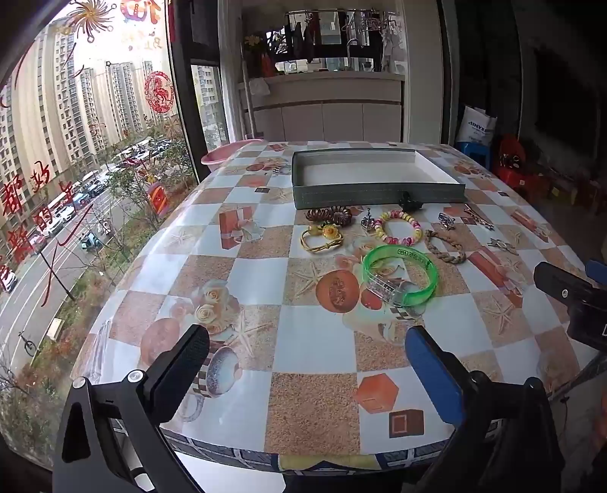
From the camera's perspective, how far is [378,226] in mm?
280

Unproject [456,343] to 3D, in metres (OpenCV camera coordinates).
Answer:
(0.127, 0.071, 0.159)

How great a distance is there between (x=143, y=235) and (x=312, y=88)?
54.43 inches

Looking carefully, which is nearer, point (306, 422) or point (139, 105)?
point (306, 422)

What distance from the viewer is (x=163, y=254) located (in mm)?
269

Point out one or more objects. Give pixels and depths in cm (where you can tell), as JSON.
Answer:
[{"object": "translucent green plastic bangle", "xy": [400, 273]}, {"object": "clear plastic band", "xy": [387, 292]}, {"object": "checkered patterned table", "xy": [315, 333], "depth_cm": 18.7}]

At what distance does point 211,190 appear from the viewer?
1.359 ft

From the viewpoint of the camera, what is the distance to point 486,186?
391 mm

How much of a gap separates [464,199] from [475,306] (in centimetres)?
25.8

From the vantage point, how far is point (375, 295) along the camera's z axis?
21.0 cm

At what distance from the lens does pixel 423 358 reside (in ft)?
0.275

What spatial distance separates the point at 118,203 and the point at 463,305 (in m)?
1.082

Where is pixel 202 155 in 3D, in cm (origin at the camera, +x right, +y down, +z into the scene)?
(-62.9, -63.1, 121.7)

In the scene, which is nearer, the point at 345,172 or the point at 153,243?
the point at 153,243

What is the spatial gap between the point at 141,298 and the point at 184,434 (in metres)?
0.158

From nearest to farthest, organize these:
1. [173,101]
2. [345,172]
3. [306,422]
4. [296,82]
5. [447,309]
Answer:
[306,422], [447,309], [345,172], [173,101], [296,82]

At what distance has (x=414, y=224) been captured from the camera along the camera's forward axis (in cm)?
28.3

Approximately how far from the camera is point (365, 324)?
188 millimetres
